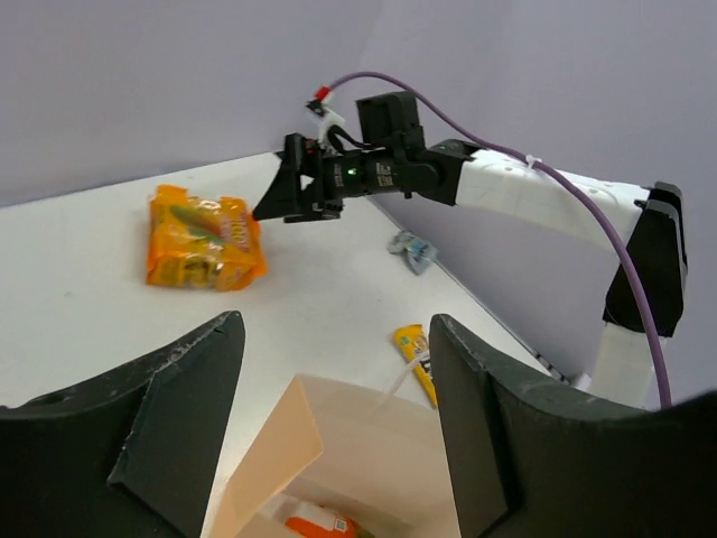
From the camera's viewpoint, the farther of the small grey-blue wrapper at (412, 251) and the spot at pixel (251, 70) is the small grey-blue wrapper at (412, 251).
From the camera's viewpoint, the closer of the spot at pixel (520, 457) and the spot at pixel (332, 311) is the spot at pixel (520, 457).
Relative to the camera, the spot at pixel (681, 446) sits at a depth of 4.0 cm.
